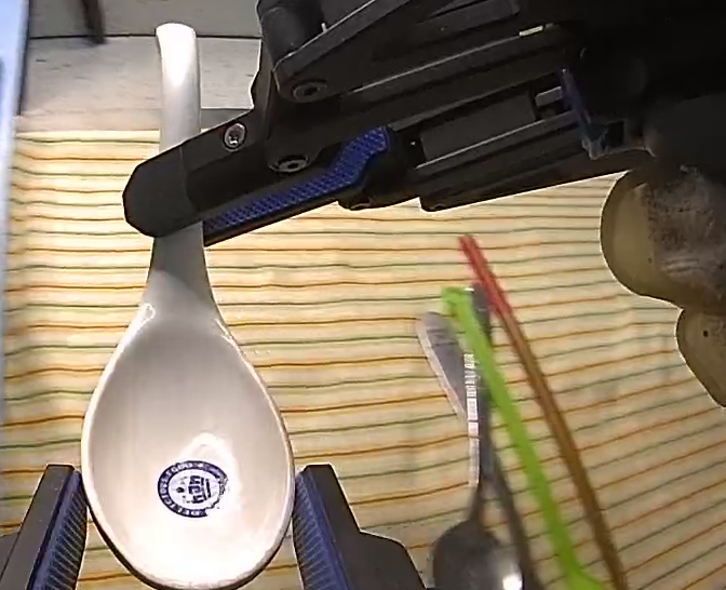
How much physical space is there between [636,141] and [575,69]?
19 millimetres

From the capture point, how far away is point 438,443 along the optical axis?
244 mm

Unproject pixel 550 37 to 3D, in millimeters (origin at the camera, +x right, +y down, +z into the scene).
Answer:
(35, -44, 107)

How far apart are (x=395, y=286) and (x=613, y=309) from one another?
12.1 cm

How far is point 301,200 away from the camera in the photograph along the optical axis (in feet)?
0.51

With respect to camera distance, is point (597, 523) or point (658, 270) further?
point (597, 523)

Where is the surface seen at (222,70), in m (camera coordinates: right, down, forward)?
(-0.089, -0.150, 0.421)

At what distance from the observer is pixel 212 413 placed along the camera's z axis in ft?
0.43

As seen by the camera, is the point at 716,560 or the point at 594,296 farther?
the point at 594,296

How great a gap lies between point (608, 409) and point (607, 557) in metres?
0.07

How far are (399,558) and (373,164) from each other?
0.09m

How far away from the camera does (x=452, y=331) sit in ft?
0.92

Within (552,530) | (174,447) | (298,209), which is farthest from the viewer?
(552,530)

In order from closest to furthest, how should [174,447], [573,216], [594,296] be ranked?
[174,447]
[594,296]
[573,216]

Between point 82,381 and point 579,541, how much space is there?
193mm

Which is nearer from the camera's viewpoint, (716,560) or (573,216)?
(716,560)

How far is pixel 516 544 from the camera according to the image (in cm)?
22.5

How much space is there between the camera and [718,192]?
101 mm

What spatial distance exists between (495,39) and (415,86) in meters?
0.02

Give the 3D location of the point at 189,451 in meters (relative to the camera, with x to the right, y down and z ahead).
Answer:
(-0.034, 0.031, 0.126)

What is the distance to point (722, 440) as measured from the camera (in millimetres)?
291

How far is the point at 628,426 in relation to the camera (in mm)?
278

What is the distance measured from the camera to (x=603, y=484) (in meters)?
0.25
